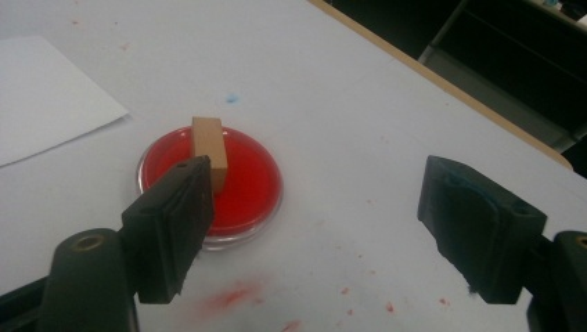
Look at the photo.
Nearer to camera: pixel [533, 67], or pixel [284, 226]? pixel [284, 226]
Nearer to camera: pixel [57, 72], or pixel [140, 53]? pixel [57, 72]
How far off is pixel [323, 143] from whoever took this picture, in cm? 24.0
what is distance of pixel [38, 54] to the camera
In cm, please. 20.2
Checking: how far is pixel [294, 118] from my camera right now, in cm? 24.7
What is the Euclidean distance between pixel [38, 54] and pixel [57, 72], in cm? 2.3
